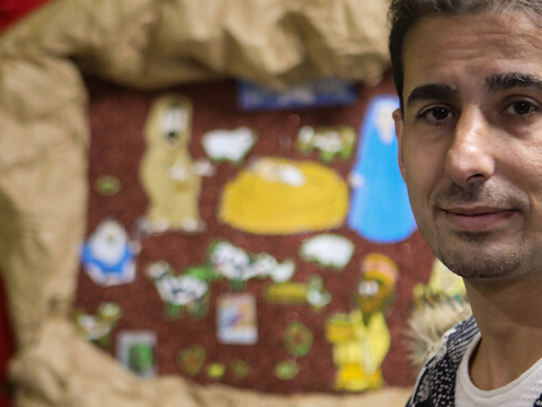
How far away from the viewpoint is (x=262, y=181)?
233cm

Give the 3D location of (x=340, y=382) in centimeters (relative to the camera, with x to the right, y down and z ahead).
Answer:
(21, 54, 224)

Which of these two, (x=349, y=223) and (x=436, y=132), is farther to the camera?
(x=349, y=223)

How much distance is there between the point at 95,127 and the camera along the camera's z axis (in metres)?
2.39

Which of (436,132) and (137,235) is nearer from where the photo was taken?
(436,132)

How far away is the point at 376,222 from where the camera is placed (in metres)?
2.28

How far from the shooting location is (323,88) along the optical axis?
2300 mm

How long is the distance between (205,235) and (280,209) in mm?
244

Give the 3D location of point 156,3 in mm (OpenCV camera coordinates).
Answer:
(-338, -594, 2285)

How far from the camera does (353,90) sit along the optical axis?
229 centimetres

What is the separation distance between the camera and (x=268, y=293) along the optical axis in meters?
2.30

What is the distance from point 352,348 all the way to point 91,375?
79cm

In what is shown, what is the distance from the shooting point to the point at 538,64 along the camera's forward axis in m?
0.81

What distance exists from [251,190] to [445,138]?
1484 millimetres

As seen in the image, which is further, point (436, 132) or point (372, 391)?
point (372, 391)

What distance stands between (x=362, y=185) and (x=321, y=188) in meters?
0.12

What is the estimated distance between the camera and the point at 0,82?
228 cm

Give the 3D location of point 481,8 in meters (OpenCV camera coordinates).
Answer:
(0.24, -0.22, 0.85)

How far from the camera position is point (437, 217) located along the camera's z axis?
0.86m

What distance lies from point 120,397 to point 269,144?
882 millimetres

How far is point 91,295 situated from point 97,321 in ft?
0.26
